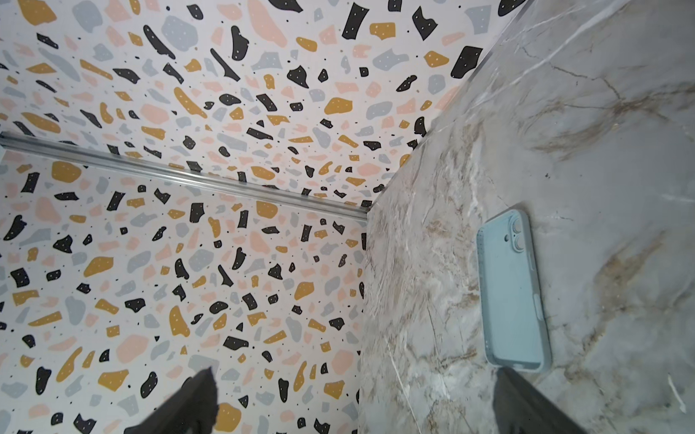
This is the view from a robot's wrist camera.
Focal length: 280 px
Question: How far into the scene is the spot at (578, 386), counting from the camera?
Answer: 21.6 cm

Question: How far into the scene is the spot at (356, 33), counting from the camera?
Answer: 44.7 cm

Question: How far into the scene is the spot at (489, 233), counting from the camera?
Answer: 33.8 cm

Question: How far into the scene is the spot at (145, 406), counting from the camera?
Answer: 63.1 cm

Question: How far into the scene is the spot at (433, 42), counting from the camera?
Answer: 44.6 cm

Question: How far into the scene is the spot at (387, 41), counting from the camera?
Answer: 45.2 cm

